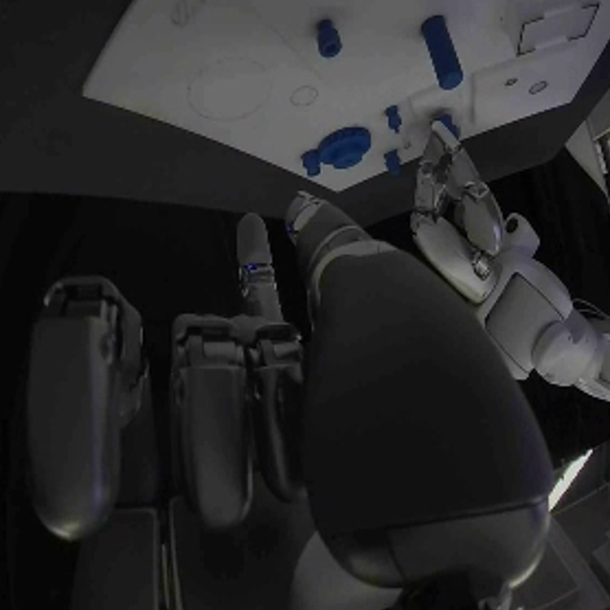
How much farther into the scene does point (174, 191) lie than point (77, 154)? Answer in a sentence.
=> Along the optical axis, point (174, 191) is offset behind point (77, 154) by 12.8cm.
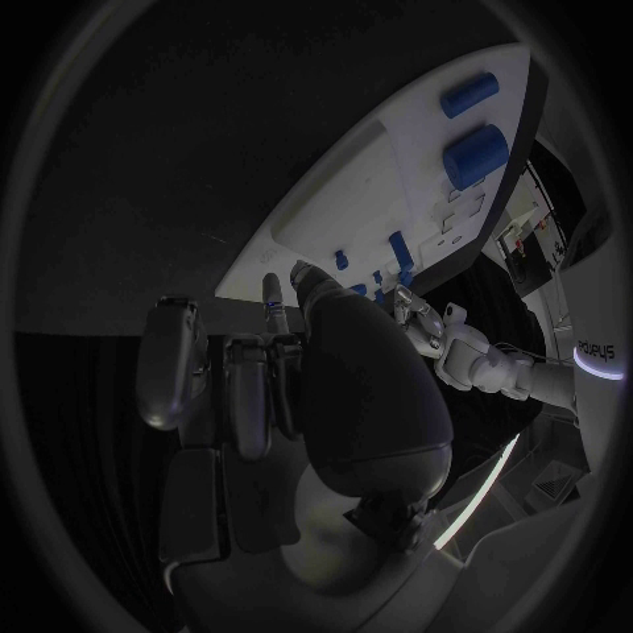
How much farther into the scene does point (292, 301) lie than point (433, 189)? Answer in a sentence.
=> Along the optical axis, point (292, 301) is offset behind point (433, 189) by 14.1cm.
